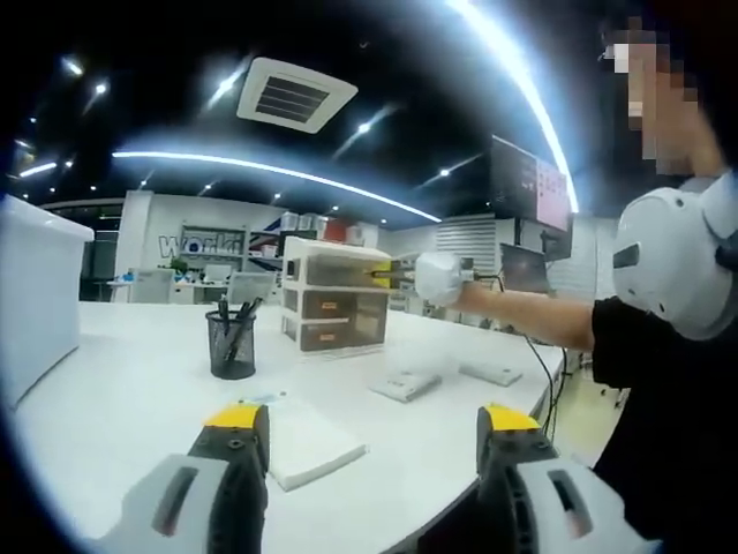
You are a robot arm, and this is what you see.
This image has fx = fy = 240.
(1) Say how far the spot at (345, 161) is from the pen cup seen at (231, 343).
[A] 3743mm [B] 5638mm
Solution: [A]
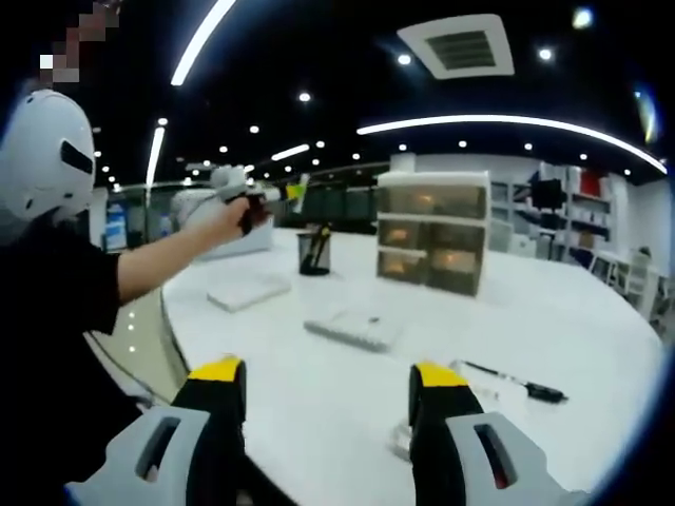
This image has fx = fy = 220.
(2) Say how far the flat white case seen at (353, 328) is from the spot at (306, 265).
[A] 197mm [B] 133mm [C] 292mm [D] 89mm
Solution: [C]
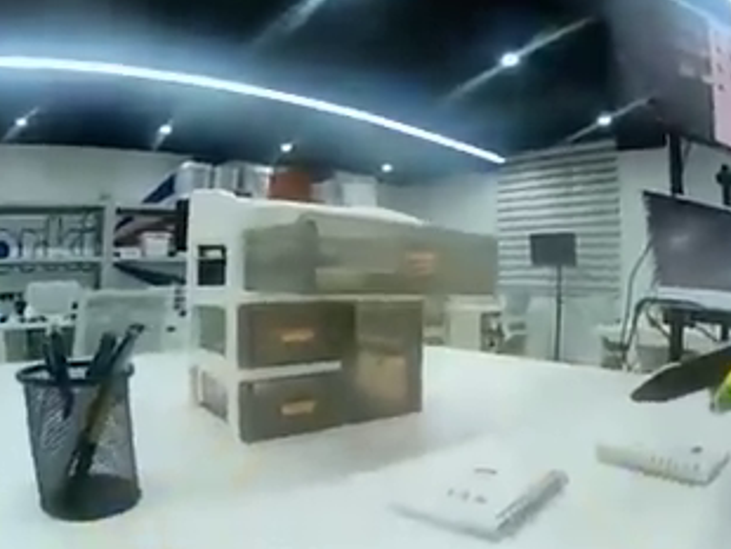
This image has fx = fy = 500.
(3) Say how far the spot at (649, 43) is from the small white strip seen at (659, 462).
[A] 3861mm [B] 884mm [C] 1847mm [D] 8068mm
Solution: [B]
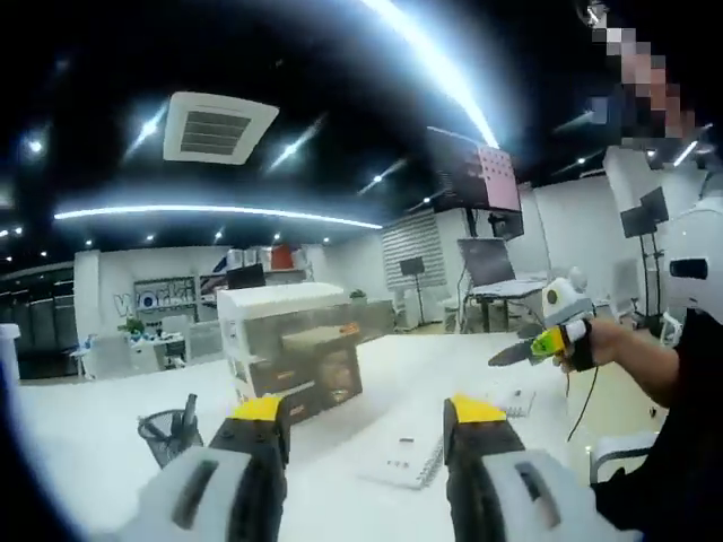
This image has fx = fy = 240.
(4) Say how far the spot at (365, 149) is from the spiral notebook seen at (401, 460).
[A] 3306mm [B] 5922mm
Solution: [A]
